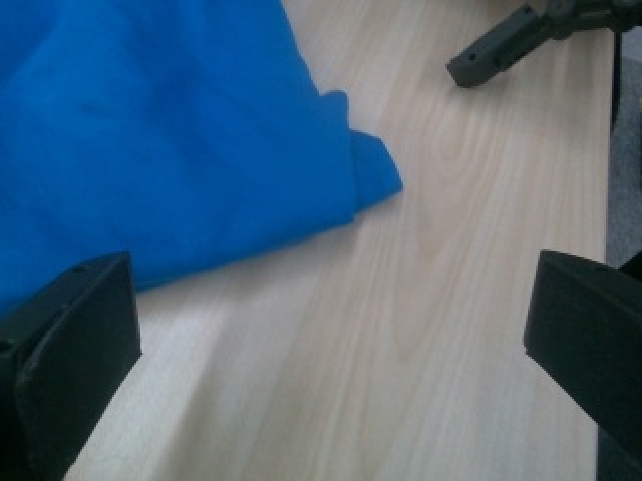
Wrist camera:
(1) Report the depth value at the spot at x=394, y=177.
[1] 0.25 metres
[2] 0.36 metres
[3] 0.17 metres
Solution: 3
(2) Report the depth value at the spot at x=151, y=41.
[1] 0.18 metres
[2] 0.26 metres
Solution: 1
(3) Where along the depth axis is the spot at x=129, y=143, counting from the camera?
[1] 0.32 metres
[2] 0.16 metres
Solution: 2
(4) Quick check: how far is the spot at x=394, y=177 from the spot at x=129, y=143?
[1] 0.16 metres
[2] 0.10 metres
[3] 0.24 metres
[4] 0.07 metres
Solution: 2
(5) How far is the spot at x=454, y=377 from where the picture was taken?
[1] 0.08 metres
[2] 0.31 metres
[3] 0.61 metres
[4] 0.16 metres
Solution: 4
